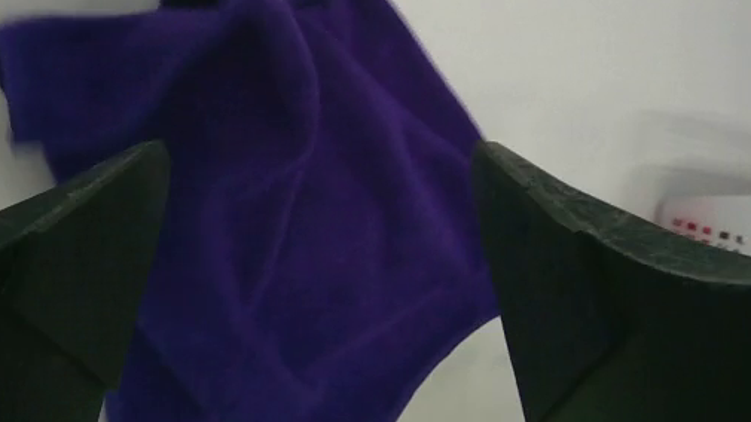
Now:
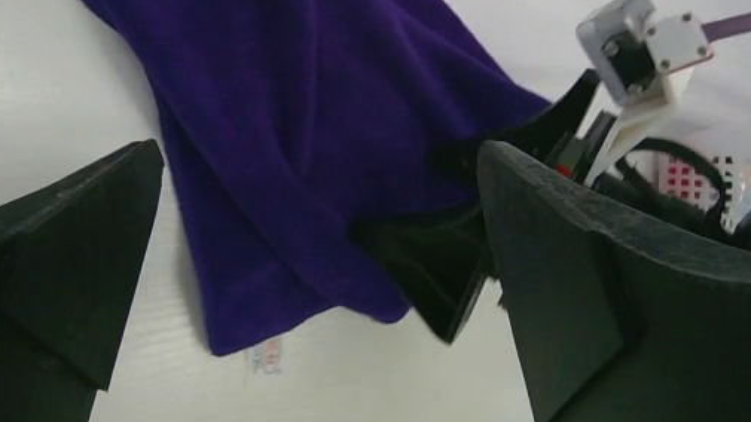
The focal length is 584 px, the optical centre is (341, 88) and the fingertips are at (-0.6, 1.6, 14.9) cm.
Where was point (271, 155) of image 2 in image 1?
[224, 301]
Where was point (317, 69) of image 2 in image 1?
[297, 197]
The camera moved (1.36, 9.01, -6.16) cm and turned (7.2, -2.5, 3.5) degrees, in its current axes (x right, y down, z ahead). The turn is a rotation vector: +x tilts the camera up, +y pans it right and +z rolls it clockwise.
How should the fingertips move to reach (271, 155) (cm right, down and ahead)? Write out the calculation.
Same point in image 1: (224, 301)
Lens distortion: small
Corrected for the turn = (224, 301) rotated by (-7.2, 2.5, -3.5) degrees = (261, 393)
Disparity in y = 393 - 155 = 238 px
Pixels from centre = 393 - 88 = 305 px
Depth = (focal length × move down - pixels from centre × move ahead) / disparity = (584 × 9.01 - 305 × (-6.16)) / 238 = (5261.84 - (-1878.8)) / 238 = 7140.64 / 238 = 30.0 cm
Right of the camera = (x - centre x) × depth / focal length = (271 - 341) × 30.0 / 584 = -3.6 cm
Down from the camera = (y - centre y) × depth / focal length = (155 - 88) × 30.0 / 584 = 3.4 cm
Offset = (right, down, depth) - fingertips = (-3.6, 3.4, 30.0) - (-0.6, 1.6, 14.9) = (-3.0, 1.8, 15.1) cm
Would closing now pinch that exact spot? no
